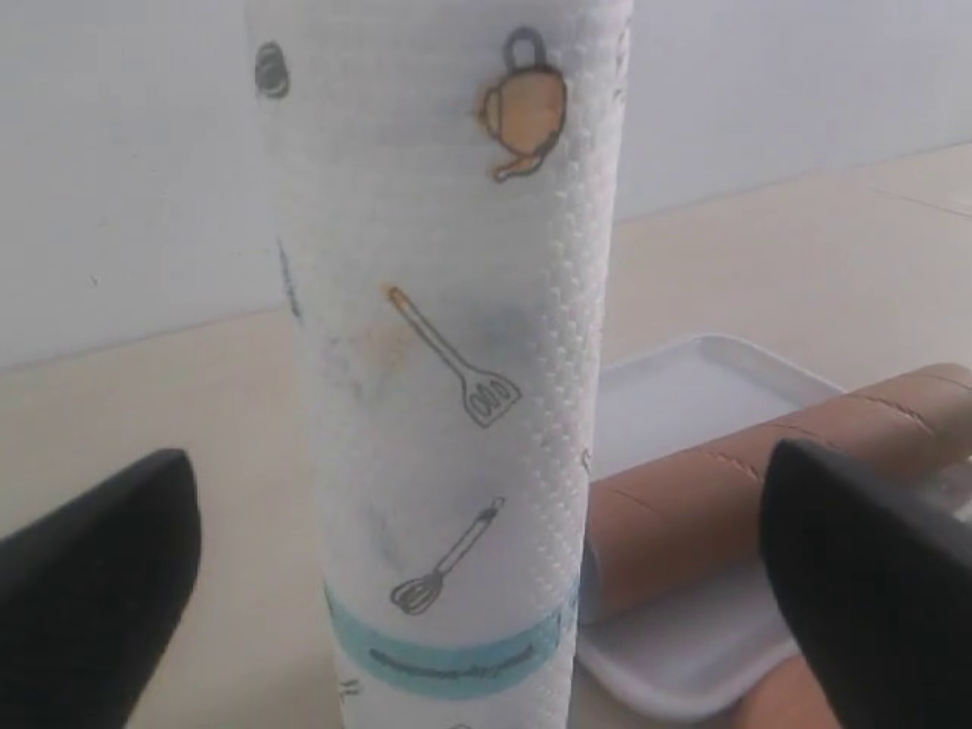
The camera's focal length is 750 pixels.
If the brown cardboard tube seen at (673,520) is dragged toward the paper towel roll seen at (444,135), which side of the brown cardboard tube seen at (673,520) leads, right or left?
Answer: left
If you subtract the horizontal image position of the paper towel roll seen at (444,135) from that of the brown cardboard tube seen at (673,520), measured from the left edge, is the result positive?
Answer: yes
